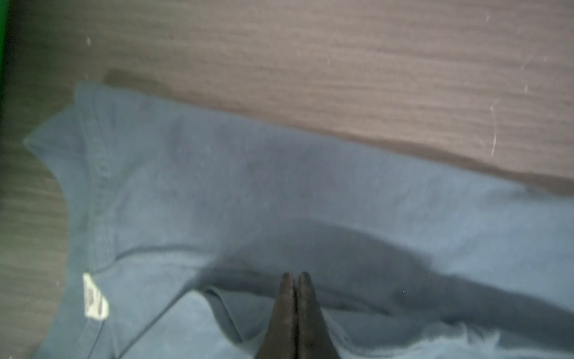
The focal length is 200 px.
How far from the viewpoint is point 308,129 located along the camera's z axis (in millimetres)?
129

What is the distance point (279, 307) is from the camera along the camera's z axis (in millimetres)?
72

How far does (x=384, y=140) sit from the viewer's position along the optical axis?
5.04 inches

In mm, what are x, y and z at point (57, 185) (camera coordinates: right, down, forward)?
(-155, 8, 132)

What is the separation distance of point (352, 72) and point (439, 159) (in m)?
0.076

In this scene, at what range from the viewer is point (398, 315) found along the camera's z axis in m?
0.124

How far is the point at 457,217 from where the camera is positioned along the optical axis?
0.118 meters

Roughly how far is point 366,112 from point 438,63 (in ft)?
0.177

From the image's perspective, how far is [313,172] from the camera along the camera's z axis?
0.415ft

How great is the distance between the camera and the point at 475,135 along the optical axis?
0.127 meters

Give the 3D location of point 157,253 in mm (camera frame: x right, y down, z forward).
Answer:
(-84, 47, 125)

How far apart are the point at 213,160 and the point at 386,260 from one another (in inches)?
4.76

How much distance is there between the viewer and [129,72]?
0.133m

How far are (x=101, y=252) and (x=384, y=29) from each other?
223mm
